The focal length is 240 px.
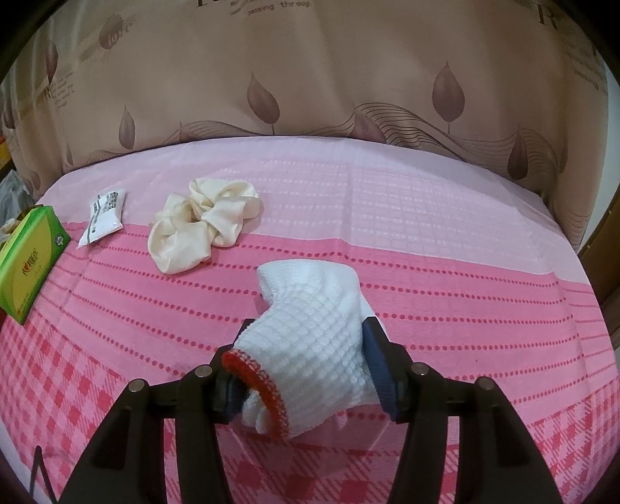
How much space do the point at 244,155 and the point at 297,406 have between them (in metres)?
0.287

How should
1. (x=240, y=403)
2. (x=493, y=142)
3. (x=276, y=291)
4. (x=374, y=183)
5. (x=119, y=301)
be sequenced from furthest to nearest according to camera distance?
(x=493, y=142)
(x=374, y=183)
(x=119, y=301)
(x=276, y=291)
(x=240, y=403)

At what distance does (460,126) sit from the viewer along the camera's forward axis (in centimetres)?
25.7

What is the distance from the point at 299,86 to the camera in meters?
0.252

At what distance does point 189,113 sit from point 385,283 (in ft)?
1.250

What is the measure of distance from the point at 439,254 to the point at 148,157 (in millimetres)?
440

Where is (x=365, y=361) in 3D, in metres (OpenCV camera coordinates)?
(0.025, 0.043, 0.096)

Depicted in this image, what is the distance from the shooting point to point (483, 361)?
4.33 inches

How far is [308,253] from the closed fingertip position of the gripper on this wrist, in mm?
57

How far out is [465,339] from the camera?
0.121 meters

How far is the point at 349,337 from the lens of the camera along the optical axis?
0.316 ft

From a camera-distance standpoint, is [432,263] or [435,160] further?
[435,160]

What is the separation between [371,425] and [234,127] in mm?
389

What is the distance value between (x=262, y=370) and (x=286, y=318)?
0.024m

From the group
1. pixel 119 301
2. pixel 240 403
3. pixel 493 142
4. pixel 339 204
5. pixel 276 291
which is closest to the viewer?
pixel 240 403

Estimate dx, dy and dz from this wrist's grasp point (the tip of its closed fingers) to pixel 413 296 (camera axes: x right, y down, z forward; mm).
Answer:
(66, -14, 15)

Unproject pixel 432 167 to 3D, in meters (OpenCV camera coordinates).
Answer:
(0.160, -0.124, 0.265)

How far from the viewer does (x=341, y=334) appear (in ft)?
0.311

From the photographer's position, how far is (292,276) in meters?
0.112

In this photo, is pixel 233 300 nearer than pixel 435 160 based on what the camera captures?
Yes

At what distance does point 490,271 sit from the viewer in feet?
0.516

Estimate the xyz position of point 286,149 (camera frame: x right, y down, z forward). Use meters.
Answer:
(-0.030, -0.145, 0.281)

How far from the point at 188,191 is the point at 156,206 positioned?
3.9 cm

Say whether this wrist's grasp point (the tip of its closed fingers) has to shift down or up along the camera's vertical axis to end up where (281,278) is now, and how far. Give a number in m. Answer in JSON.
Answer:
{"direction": "up", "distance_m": 0.029}

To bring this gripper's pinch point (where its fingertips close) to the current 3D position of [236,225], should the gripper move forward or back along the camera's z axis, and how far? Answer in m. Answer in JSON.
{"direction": "forward", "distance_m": 0.042}

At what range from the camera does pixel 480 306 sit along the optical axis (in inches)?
5.37

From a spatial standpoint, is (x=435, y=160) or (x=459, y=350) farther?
(x=435, y=160)
